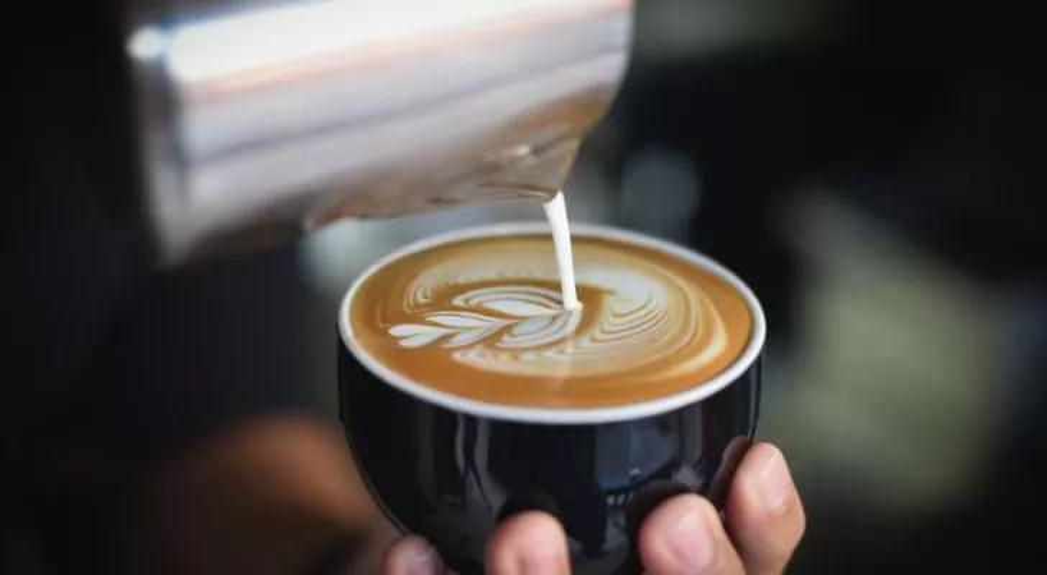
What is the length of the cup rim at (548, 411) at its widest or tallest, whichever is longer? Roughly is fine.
10 cm

